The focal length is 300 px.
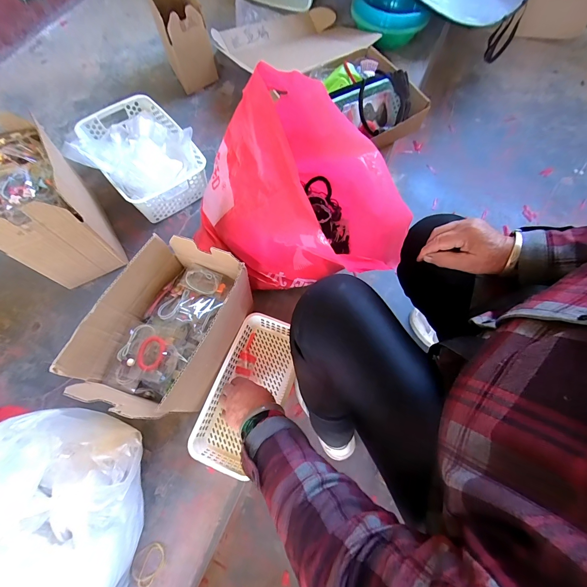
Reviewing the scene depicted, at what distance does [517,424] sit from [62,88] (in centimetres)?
128.7

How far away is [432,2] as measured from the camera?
0.913 meters

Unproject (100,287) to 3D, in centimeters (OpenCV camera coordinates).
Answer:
(-42.0, -1.3, 64.5)

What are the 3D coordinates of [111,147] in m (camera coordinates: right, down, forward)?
(-0.420, -0.336, 0.682)

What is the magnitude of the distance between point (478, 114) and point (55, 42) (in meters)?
1.520

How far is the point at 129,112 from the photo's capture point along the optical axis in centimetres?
74.4

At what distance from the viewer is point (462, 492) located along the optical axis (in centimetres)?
19.5

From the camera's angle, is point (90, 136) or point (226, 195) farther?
point (90, 136)

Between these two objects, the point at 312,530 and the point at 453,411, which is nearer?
the point at 453,411

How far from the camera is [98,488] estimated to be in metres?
0.393

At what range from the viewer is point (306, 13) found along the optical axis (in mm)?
1017

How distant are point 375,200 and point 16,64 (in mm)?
1243

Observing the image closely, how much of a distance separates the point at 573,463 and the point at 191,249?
0.450 m

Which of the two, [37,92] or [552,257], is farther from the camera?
[37,92]

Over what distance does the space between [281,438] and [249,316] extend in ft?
0.797

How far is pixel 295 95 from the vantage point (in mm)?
462

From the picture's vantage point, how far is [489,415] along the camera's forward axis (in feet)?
0.704

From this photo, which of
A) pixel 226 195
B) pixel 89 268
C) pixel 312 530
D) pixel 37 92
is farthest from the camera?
pixel 37 92

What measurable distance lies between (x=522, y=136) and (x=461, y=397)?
4.124ft

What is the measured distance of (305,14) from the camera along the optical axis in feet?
3.357

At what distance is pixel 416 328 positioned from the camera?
31.58 inches

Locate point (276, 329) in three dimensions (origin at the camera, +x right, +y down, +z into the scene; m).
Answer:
(-0.035, 0.072, 0.602)

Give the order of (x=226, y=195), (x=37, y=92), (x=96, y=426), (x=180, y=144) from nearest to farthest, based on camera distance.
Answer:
(x=96, y=426)
(x=226, y=195)
(x=180, y=144)
(x=37, y=92)
